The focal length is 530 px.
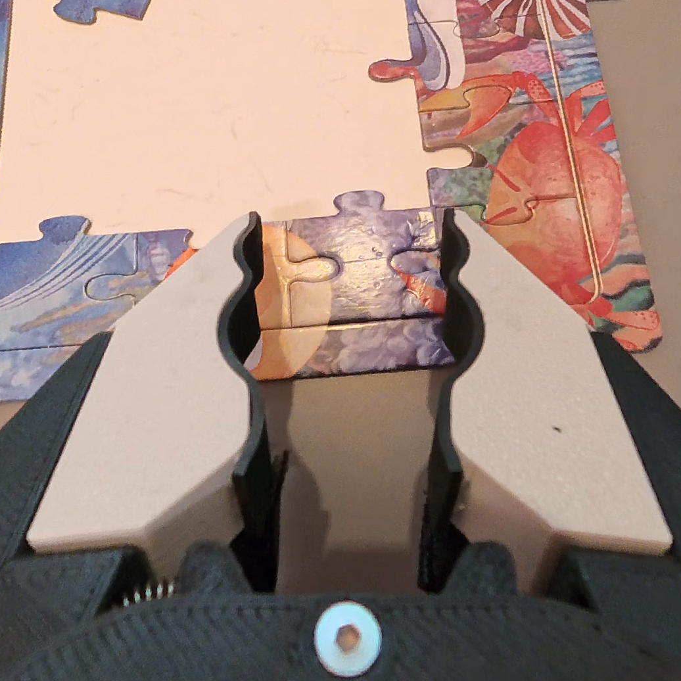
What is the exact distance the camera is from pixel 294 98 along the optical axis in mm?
169

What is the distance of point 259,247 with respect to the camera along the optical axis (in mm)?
128

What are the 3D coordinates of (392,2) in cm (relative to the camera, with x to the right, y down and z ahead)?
(1.8, -12.1, 17.2)

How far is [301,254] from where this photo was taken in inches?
6.43

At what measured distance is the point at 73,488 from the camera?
0.232 feet

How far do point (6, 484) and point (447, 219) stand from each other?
0.323ft

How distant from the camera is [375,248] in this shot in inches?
6.40

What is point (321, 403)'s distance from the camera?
158mm

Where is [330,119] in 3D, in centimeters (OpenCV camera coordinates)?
(-0.3, -7.5, 16.8)

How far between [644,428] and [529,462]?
1.9 cm

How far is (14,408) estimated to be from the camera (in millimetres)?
162

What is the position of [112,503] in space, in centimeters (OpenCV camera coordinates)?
(-2.8, 1.9, 6.9)

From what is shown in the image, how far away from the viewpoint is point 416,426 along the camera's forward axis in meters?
0.157

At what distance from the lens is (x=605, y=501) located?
0.222 ft
